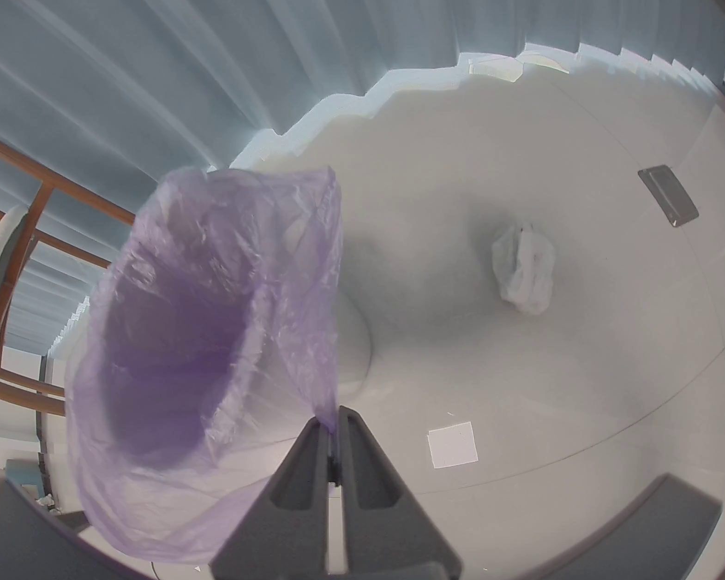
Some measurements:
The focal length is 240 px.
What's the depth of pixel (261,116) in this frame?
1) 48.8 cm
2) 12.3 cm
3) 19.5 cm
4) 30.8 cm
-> 1)
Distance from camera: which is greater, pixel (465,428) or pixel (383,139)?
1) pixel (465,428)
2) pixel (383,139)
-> 2)
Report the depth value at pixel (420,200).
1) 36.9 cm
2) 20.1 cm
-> 1)
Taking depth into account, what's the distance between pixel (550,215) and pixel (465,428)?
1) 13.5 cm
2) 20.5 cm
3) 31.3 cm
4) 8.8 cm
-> 3)
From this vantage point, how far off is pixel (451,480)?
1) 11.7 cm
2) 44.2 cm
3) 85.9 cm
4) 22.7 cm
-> 4)
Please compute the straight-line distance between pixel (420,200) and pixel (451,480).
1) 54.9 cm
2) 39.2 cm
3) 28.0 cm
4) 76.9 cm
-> 2)
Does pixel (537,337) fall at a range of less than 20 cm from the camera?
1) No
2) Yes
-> 1)
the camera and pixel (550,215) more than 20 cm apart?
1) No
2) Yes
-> 2)
